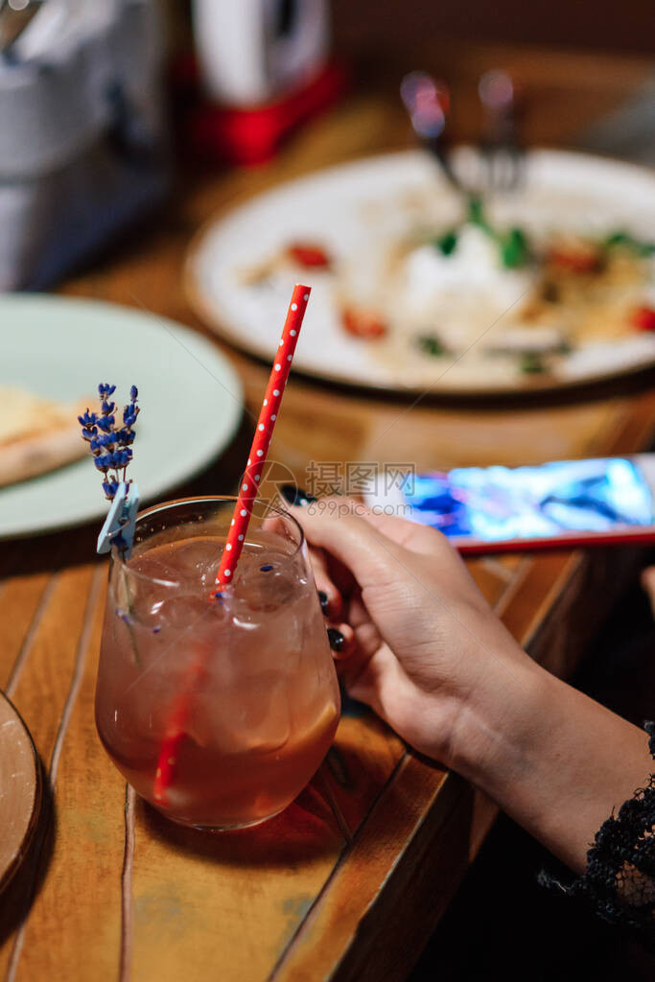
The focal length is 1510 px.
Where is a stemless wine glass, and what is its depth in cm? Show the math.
Position in the image: (216, 665)
Edge pixels: (201, 500), (231, 827)
Span in the image = √((231 − 201)² + (827 − 500)²) = 328 px
Real span ≈ 11.4 cm
Depth = focal length × real span ÷ span in the image = 1510 × 11.4 ÷ 328 = 52.5 cm
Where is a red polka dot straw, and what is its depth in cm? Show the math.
Position in the image: (236, 523)
Edge pixels: (157, 802), (306, 287)
Span in the image = √((306 − 157)² + (802 − 287)²) = 536 px
Real span ≈ 18.3 cm
Depth = focal length × real span ÷ span in the image = 1510 × 18.3 ÷ 536 = 51.6 cm
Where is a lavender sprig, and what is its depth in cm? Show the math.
Position in the image: (111, 437)
Edge pixels: (110, 500), (111, 385)
Span in the image = √((111 − 110)² + (500 − 385)²) = 115 px
Real span ≈ 3.8 cm
Depth = focal length × real span ÷ span in the image = 1510 × 3.8 ÷ 115 = 49.9 cm
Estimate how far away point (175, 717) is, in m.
0.518
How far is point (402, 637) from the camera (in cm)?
58.1
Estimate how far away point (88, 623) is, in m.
0.667
